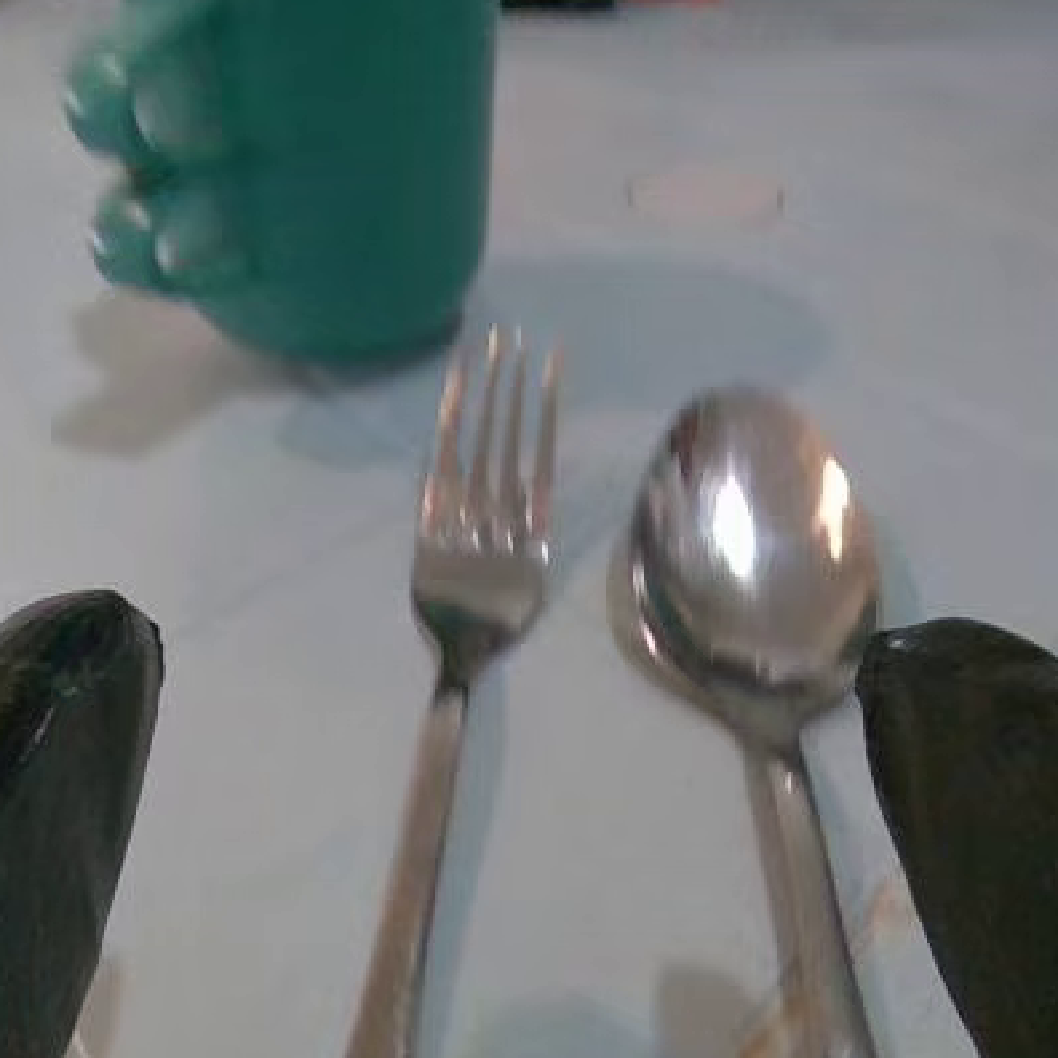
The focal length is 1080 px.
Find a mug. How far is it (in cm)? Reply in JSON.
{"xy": [316, 150], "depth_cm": 21.1}
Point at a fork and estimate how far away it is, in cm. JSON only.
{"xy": [458, 559], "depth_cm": 19.6}
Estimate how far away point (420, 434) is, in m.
0.229
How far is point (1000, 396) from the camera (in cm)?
23.5
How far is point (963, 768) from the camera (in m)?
0.082
